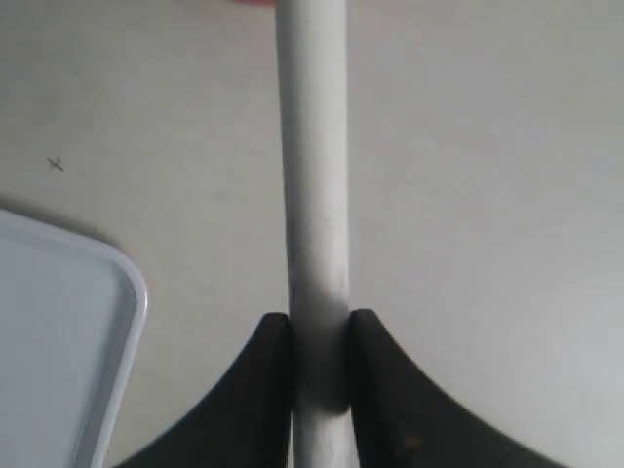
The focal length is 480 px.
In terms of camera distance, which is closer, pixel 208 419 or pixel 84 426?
pixel 208 419

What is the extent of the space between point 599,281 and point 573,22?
142 millimetres

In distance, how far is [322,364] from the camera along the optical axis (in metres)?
0.10

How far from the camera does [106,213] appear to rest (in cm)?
26.7

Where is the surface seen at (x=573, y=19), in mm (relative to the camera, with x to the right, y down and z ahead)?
(136, -101, 250)

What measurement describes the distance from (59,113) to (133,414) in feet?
0.58

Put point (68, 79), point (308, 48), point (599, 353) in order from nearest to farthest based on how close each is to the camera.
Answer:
point (308, 48)
point (68, 79)
point (599, 353)

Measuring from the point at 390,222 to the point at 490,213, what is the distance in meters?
0.06

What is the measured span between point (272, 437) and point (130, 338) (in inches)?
8.69

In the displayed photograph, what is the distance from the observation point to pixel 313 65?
0.310 ft

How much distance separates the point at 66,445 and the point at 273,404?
0.27m

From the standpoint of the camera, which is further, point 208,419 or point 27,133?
point 27,133

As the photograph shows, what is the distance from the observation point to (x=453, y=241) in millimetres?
271

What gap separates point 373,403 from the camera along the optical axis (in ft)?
0.26

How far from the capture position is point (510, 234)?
0.27 meters

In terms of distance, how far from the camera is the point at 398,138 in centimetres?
26.1

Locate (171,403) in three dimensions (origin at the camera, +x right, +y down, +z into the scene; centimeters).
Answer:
(-8.2, 11.1, 28.6)

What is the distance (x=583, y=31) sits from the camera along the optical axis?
0.826ft

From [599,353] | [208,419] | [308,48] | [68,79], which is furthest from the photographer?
[599,353]

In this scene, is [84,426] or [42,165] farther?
[84,426]

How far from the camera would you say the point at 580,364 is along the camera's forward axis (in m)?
0.28

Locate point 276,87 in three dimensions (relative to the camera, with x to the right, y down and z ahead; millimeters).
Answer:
(-18, -68, 255)

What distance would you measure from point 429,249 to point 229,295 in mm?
117
